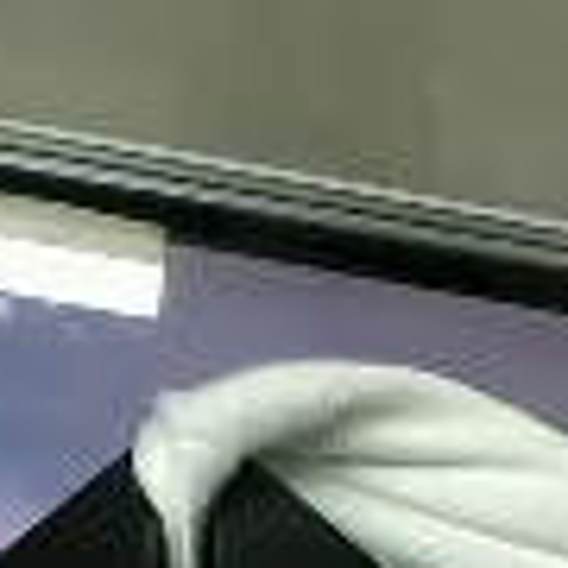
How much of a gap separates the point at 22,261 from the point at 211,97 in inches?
11.30

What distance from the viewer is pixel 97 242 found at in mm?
1021

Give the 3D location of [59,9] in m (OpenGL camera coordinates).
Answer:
(-0.189, 0.233, -1.269)

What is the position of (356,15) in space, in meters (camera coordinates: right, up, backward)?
(0.064, 0.238, -1.344)

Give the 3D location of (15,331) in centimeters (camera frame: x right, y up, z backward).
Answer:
(-16.8, -3.0, -94.7)

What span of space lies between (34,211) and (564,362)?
37.1 cm

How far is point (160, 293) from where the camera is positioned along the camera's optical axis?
1002 mm

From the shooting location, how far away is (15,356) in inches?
36.69

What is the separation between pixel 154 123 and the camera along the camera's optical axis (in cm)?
118.3

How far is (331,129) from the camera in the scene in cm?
122.2

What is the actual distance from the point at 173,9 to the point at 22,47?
0.15m

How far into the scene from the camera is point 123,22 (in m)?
1.27

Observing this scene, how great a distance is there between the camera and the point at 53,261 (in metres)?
1.00

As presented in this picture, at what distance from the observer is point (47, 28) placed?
4.092ft

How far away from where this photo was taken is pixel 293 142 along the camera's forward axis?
3.935 feet

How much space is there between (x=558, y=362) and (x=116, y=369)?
0.30 m
